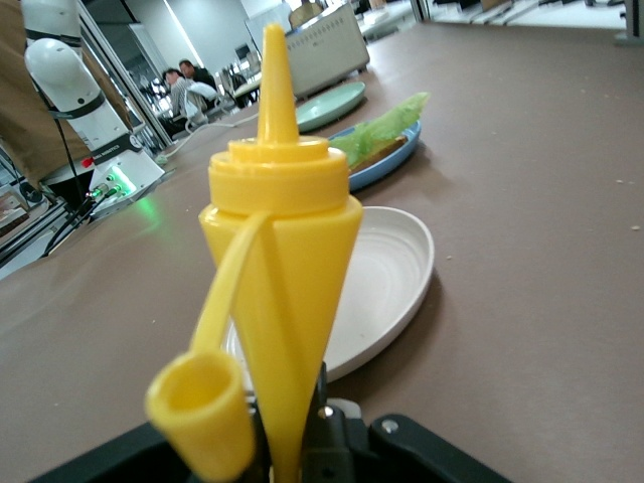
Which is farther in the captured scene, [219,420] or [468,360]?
[468,360]

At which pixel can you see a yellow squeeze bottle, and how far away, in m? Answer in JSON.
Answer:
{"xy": [284, 262], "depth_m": 0.093}

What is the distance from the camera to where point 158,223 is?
2.354 ft

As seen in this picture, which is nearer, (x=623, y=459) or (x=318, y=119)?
(x=623, y=459)

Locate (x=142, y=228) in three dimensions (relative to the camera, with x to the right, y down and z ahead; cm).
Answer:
(-34.8, -2.8, 74.0)

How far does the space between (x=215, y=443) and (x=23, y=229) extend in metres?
2.026

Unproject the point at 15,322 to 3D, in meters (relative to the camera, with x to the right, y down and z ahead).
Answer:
(-0.488, 0.125, 0.609)

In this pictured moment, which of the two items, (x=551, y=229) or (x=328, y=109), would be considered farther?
(x=328, y=109)

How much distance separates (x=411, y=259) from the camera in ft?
0.976

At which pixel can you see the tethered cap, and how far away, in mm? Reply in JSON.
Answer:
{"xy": [198, 417], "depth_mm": 70}

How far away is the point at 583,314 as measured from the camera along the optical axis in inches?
8.23

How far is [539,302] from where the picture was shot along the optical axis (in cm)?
22.7

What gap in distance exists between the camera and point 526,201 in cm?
31.0

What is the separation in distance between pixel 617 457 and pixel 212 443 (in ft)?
0.540

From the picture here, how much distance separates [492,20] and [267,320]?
110.1cm

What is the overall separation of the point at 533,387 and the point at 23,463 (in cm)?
37.7

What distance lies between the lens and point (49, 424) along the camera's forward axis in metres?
0.338

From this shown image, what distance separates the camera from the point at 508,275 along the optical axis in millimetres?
255

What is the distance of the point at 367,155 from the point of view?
0.470m
